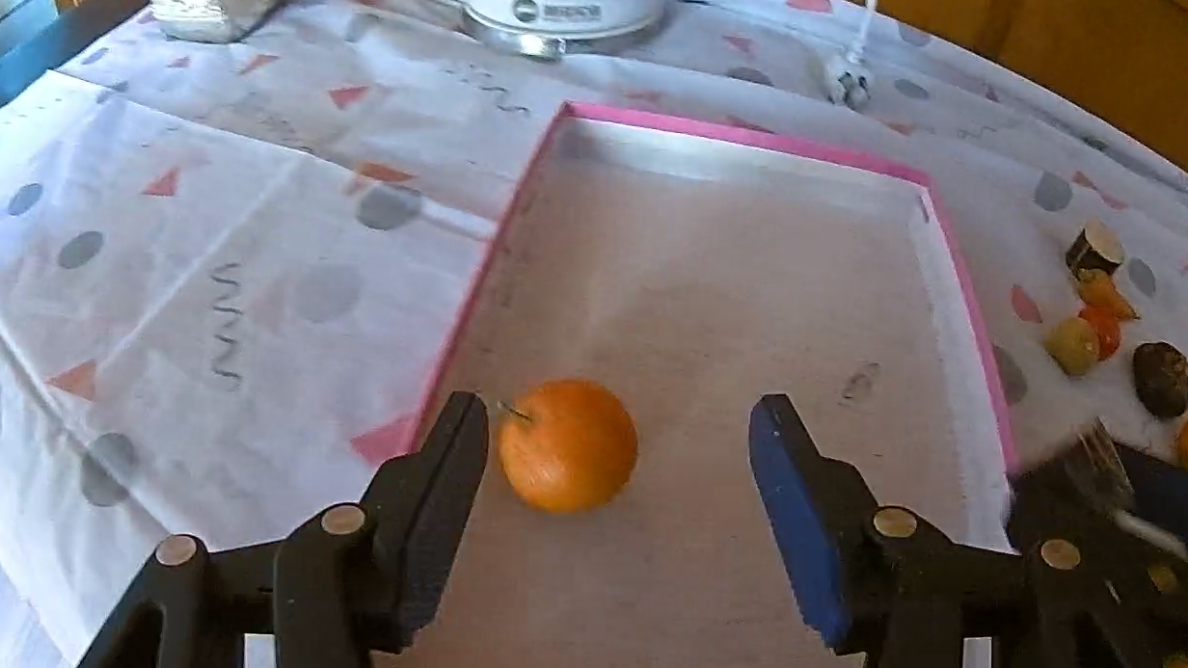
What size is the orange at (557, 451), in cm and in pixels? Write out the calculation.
True size: about 3.8 cm
Opposite edges: (507, 477), (629, 416)
Apparent size = sqrt((629 - 507)^2 + (477 - 416)^2) = 136 px
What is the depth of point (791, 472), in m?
0.094
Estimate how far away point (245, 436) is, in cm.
17.2
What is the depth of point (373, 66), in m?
0.353
